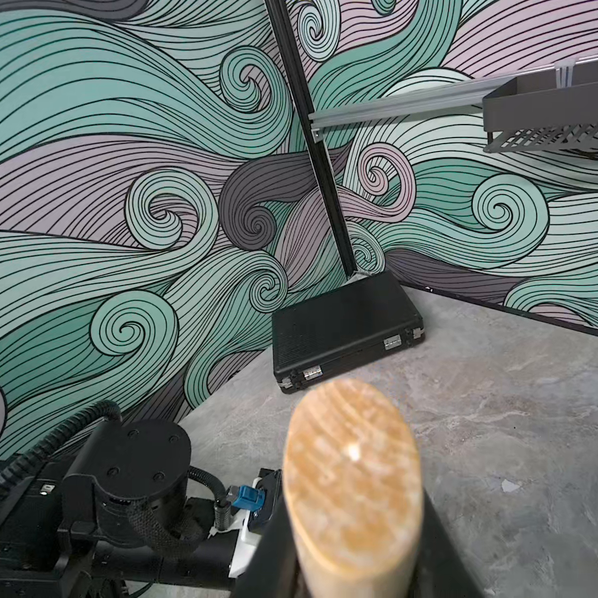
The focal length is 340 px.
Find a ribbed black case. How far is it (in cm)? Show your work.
Position in the image: (358, 322)
Endpoints: (273, 355), (412, 302)
Apparent size = sqrt((412 - 273)**2 + (355 - 302)**2) = 149 px
Actual size ~ 29.8 cm
Depth = focal length * actual size / apparent size = 340 * 29.8 / 149 = 68.0 cm
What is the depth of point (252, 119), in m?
0.729
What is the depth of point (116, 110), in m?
0.561
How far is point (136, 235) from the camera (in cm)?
61.6
